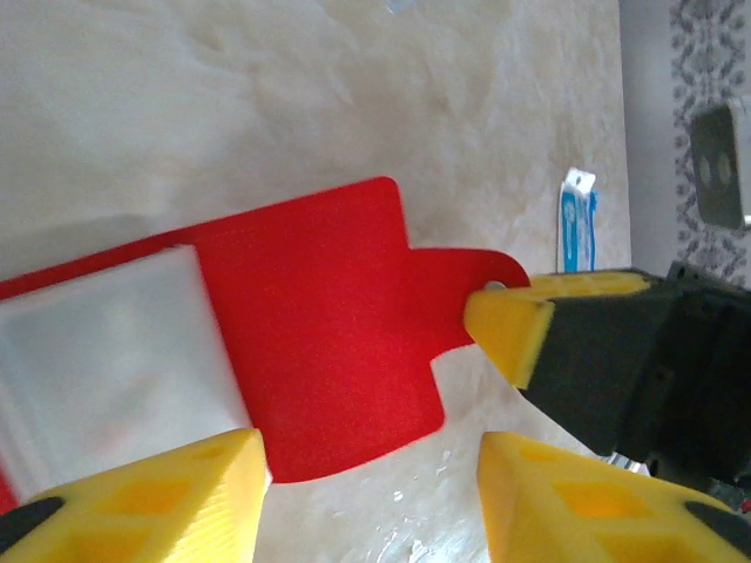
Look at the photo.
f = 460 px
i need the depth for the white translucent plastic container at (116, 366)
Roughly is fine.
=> 15 cm
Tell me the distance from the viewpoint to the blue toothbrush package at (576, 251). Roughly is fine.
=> 43 cm
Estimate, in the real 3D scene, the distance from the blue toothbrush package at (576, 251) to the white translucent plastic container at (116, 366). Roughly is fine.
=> 40 cm
